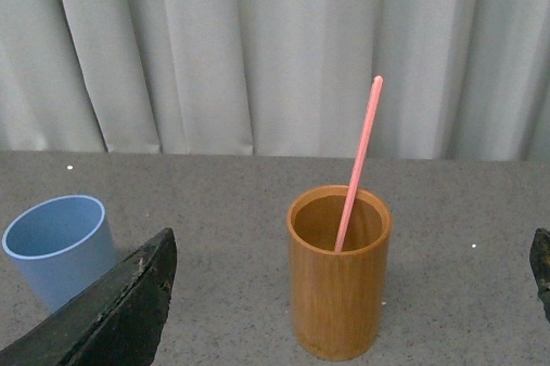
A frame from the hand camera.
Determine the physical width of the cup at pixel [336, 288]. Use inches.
3
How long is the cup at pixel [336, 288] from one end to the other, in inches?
6
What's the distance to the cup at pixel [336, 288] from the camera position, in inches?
13
